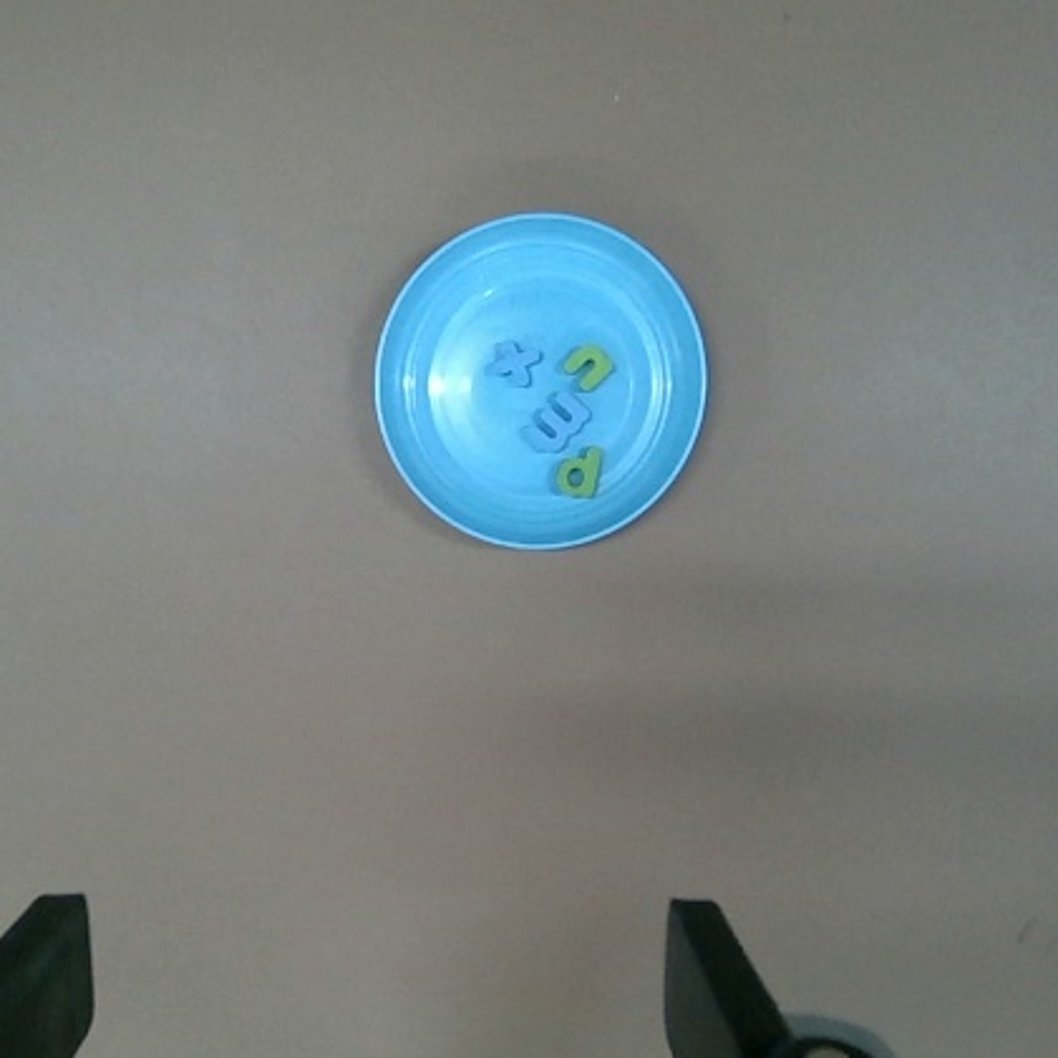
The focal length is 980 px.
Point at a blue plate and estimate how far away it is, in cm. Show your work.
Location: (540, 361)
Edge pixels: (541, 215), (541, 547)
Span in the image = 547 - 215 = 332 px
Actual span ~ 19.9 cm
Distance from the camera = focal length * actual span / span in the image = 980 * 19.9 / 332 = 58.7 cm
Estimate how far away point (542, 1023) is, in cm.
66.8
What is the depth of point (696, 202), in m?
0.595
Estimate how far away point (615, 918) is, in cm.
65.6
